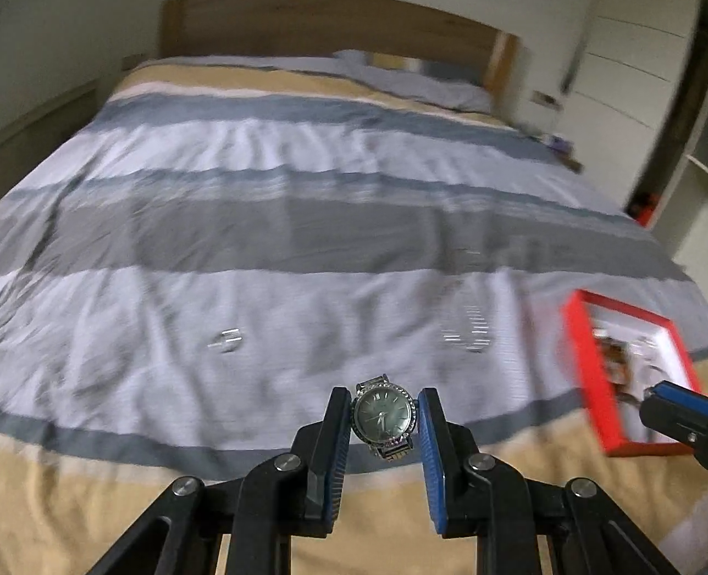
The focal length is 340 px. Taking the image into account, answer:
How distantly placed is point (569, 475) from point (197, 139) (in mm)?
813

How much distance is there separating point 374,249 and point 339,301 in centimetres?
9.8

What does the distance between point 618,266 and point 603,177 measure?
1393mm

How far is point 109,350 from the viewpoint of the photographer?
0.24 meters

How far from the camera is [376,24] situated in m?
1.29

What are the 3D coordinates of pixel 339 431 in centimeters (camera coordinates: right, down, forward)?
(-0.5, 4.0, 8.8)

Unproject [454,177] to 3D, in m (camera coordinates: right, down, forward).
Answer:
(0.198, -0.224, 0.634)

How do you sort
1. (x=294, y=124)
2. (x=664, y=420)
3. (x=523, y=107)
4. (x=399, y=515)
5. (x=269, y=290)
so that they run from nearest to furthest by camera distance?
(x=664, y=420) < (x=399, y=515) < (x=269, y=290) < (x=294, y=124) < (x=523, y=107)

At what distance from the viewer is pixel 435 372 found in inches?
10.88

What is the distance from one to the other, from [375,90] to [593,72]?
4.553 ft

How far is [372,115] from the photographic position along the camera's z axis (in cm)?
92.8

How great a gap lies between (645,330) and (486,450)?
0.36 metres

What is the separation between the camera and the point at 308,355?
0.896 ft

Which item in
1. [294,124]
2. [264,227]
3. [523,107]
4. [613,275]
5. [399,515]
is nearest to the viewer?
[399,515]

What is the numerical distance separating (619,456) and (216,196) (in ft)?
1.90

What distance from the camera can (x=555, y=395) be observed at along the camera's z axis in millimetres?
267

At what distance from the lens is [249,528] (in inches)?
1.95

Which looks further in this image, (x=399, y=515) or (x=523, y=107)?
(x=523, y=107)

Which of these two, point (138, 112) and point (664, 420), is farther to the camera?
point (138, 112)

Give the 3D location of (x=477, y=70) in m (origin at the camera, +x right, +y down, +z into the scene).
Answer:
(0.630, -1.192, 1.469)

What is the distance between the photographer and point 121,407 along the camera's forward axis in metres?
0.21

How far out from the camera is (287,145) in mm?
626

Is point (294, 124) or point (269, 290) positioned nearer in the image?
point (269, 290)
